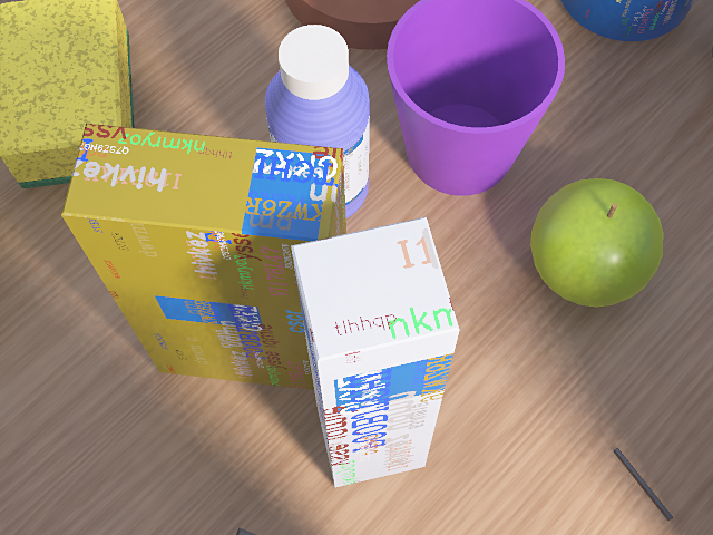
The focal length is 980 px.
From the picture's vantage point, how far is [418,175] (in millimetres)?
523

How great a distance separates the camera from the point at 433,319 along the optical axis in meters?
0.292

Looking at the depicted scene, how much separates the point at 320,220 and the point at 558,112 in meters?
0.261

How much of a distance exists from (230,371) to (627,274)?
192 millimetres

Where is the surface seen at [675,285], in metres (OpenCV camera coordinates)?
(0.162, 0.009, 0.499)

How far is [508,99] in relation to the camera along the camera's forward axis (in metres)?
0.517

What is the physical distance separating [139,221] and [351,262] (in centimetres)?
7.5

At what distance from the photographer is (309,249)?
0.990 ft

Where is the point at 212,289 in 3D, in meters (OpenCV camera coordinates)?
(-0.055, 0.008, 0.370)

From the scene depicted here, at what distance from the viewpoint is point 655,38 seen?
561 mm

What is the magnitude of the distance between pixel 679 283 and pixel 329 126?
0.200 metres

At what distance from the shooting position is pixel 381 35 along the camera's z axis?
0.548 metres

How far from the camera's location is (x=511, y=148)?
47.2 centimetres

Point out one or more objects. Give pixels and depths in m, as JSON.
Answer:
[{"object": "box", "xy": [377, 344], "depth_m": 0.289}, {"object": "bottle", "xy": [322, 103], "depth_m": 0.428}, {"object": "sponge", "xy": [58, 83], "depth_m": 0.507}]

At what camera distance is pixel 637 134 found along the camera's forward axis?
1.757 ft

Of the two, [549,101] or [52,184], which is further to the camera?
[52,184]

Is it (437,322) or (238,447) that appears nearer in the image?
(437,322)

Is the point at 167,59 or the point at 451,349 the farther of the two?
the point at 167,59
